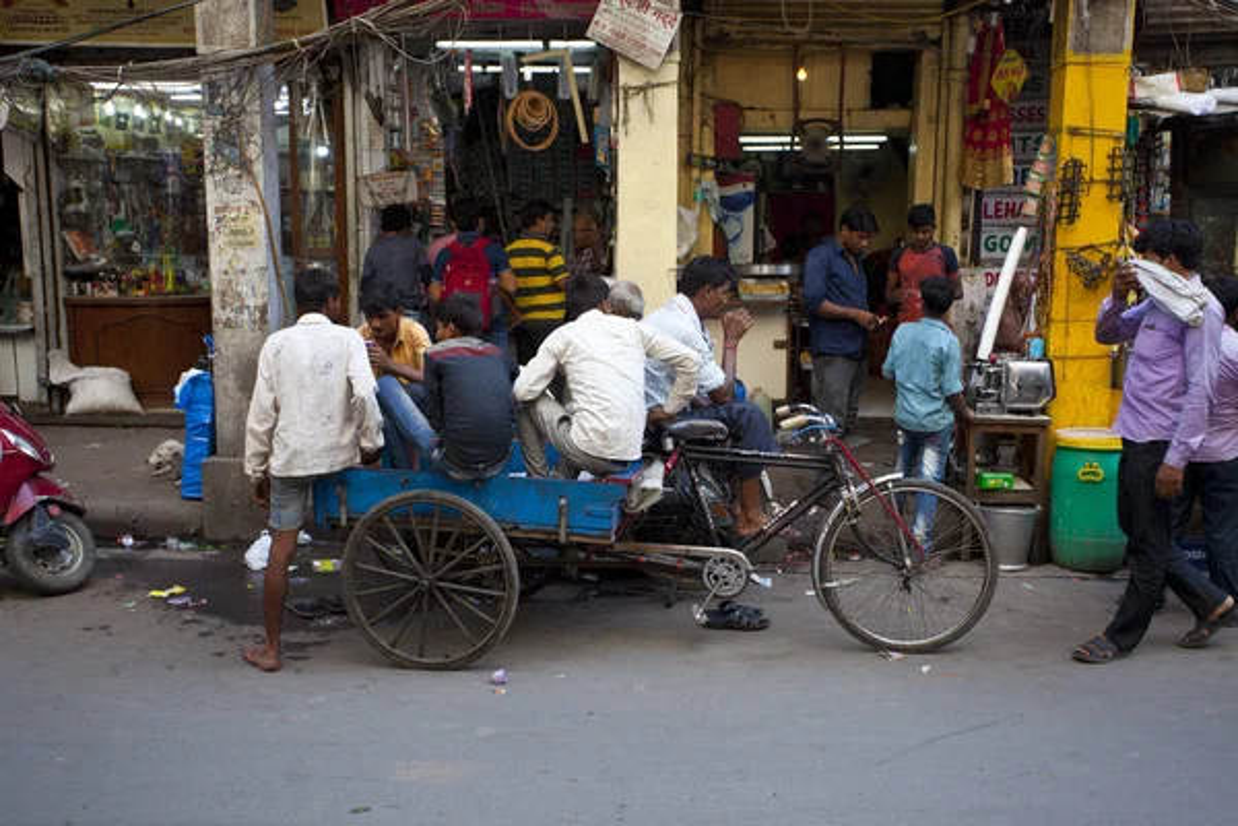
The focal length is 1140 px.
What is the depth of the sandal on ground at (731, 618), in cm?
571.1
